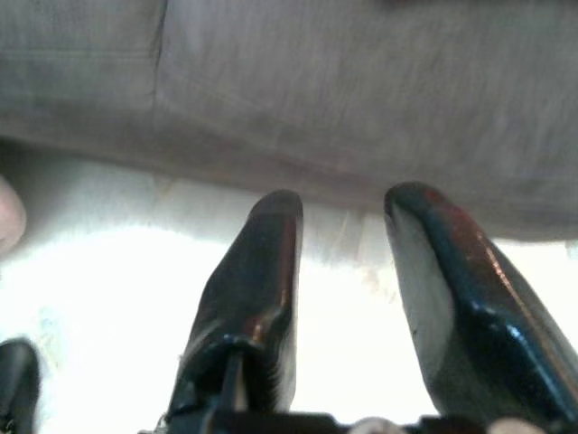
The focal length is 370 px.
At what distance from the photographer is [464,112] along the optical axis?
0.324m

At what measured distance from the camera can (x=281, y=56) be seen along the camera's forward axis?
305 mm

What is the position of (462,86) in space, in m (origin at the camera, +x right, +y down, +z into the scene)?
(0.155, -0.111, 0.320)

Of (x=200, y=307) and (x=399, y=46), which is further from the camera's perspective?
(x=399, y=46)

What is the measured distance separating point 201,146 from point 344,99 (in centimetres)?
13.7

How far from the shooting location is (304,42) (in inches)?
11.97

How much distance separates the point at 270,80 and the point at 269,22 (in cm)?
4.7

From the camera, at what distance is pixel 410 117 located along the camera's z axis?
0.322 metres

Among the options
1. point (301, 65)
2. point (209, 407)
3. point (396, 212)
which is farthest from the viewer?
point (301, 65)

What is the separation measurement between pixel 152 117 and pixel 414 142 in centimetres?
23.9

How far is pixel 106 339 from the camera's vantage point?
0.617 meters

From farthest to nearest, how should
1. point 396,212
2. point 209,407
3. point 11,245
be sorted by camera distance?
point 11,245 > point 396,212 > point 209,407

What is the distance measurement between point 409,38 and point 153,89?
8.85 inches

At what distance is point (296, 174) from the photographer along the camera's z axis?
14.23 inches

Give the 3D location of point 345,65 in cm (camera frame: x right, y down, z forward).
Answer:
(4.9, -12.4, 30.8)

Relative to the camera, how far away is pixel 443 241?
0.223 feet

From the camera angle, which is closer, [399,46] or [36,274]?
[399,46]

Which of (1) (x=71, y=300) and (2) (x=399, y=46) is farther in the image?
(1) (x=71, y=300)

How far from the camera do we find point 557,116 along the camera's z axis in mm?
335

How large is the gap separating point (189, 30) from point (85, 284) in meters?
0.510

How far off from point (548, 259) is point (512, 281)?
958 millimetres

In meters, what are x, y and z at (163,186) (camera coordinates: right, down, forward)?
(-0.241, -0.048, 0.703)

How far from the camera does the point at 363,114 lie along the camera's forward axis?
1.049 feet
